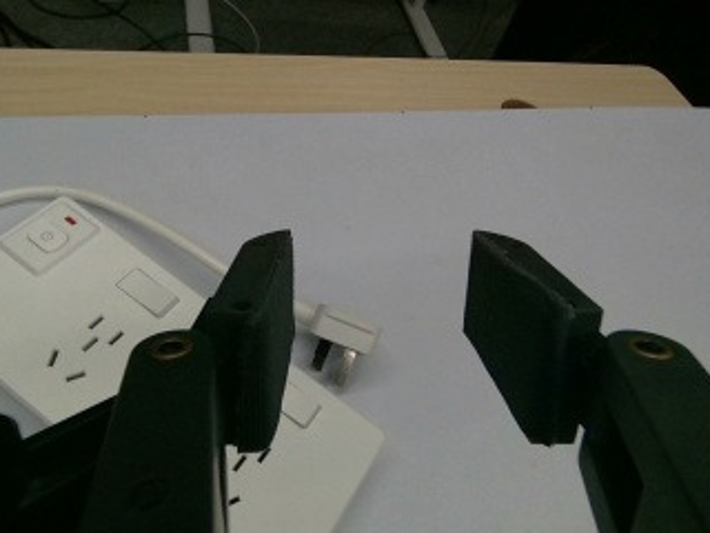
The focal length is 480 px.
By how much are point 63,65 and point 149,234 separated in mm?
188

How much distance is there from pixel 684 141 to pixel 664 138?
0.025 metres

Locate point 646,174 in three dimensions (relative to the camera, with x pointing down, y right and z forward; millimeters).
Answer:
(-82, 260, 430)

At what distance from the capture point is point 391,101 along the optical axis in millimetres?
426

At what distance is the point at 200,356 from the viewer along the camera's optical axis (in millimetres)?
72

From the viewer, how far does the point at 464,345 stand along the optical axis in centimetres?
29.2

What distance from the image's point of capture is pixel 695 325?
13.70 inches

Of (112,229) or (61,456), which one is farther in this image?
(112,229)

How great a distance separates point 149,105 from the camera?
359 millimetres

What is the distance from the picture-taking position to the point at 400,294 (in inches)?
11.85

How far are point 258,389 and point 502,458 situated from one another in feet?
0.727

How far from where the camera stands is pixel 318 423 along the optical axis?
8.84 inches

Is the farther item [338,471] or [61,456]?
[338,471]

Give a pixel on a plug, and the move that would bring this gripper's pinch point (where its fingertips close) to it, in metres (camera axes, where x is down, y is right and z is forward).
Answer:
[342,336], offset (0.028, -0.014, 0.129)

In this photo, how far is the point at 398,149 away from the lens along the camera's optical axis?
37.0 centimetres

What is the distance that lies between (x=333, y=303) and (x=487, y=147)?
0.201m

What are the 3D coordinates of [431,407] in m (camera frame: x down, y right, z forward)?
(0.078, 0.042, 0.267)

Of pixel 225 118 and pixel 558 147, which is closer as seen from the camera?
pixel 225 118
